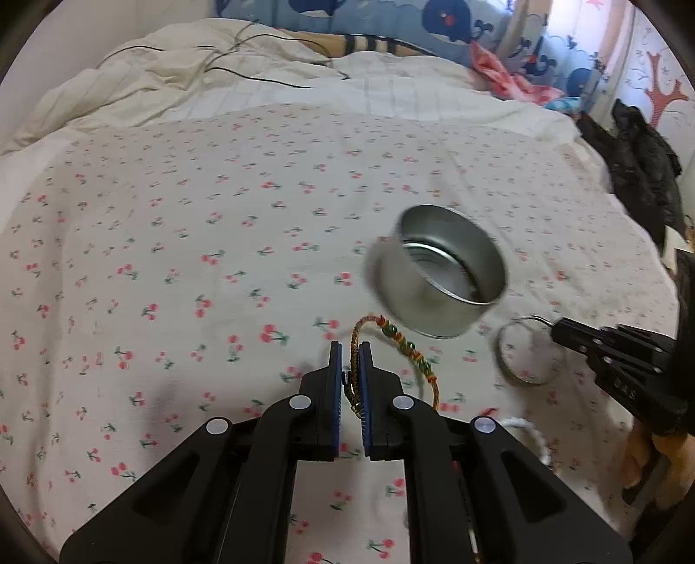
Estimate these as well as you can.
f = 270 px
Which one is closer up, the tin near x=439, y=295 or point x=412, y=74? The tin near x=439, y=295, it seems.
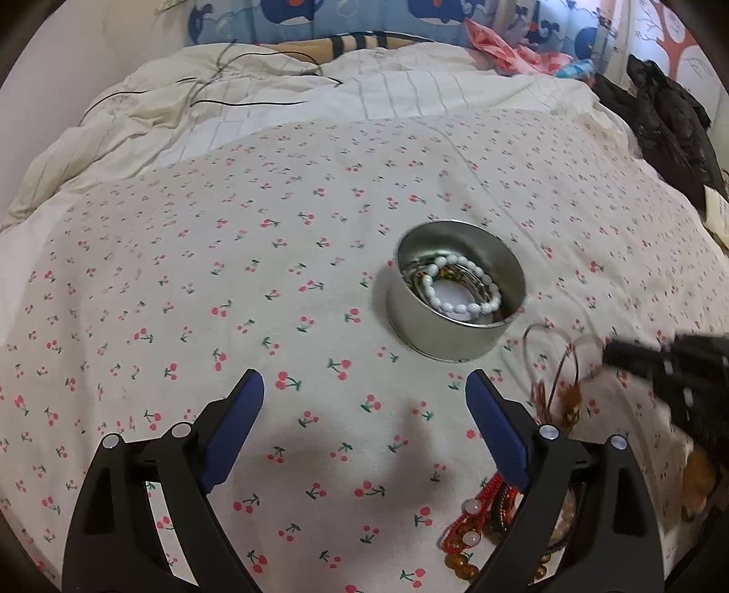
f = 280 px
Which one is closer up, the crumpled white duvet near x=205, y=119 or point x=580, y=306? Point x=580, y=306, it seems.
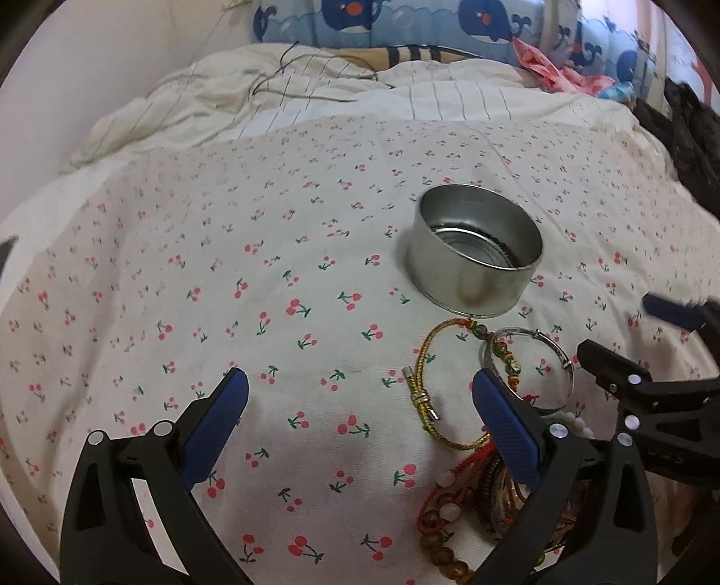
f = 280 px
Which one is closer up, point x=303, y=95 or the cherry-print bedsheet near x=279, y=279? The cherry-print bedsheet near x=279, y=279, it seems.
